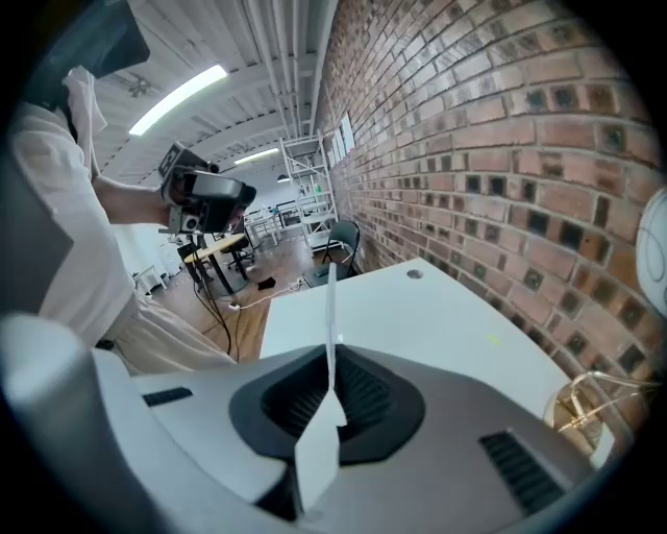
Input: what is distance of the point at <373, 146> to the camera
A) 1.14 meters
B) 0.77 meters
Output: B) 0.77 meters
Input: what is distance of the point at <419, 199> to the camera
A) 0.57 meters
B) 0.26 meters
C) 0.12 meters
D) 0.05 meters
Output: A) 0.57 meters
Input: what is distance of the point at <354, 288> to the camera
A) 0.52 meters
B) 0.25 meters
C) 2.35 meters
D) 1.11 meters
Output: A) 0.52 meters
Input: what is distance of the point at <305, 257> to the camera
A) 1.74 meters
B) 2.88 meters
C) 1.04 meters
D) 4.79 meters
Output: B) 2.88 meters
